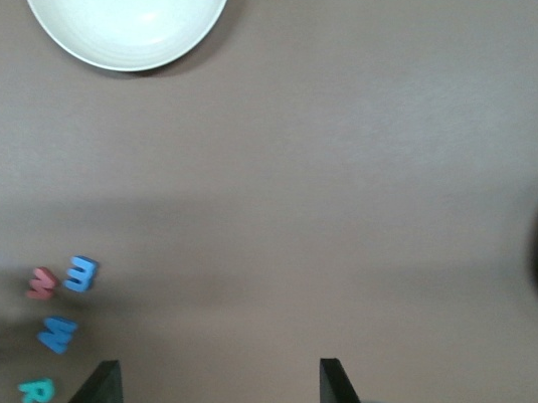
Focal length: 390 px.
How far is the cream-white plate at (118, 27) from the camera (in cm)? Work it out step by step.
Actual size ≈ 15.8 cm
Edges: (43, 28), (211, 28)
Size in the image = 211 - 43 = 168 px
Depth = focal length × actual size / size in the image = 390 × 15.8 / 168 = 36.7 cm
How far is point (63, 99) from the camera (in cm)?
39.4
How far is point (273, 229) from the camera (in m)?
0.404
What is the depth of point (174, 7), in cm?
36.9
